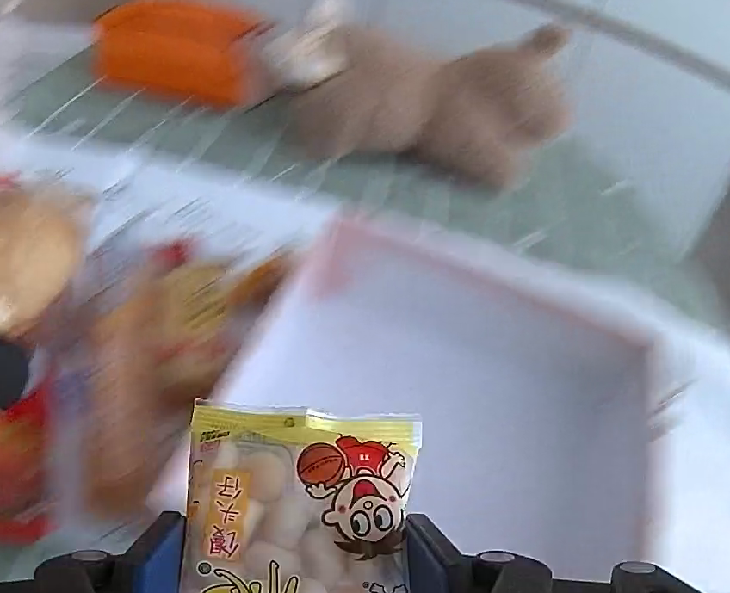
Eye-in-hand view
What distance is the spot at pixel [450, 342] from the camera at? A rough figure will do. ~37 centimetres
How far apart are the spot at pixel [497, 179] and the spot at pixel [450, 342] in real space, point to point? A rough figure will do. ~18 centimetres
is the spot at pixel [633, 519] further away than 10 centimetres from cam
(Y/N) Y
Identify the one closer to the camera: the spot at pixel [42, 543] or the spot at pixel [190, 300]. The spot at pixel [42, 543]
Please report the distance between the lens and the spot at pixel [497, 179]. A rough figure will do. ~50 centimetres
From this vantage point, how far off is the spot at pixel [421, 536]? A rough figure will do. ~12 centimetres
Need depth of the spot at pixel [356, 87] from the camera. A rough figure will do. ~46 centimetres
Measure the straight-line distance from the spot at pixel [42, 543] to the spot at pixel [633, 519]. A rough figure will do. ~26 centimetres
